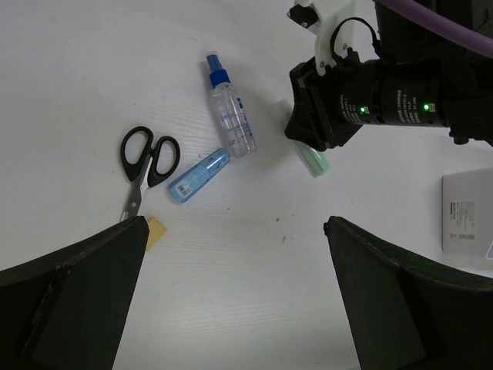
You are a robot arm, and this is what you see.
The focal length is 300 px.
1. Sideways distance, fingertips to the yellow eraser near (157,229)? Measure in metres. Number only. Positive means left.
+0.093
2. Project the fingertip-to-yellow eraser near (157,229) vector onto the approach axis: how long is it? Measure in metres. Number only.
0.091
